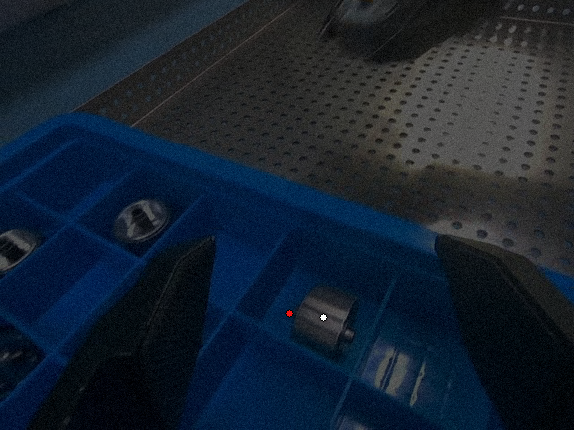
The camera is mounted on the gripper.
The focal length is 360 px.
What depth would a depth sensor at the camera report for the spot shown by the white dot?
Roughly 5.8 inches.
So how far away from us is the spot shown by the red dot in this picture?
Roughly 7.1 inches.
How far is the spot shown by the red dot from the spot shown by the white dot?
Roughly 1.4 inches.
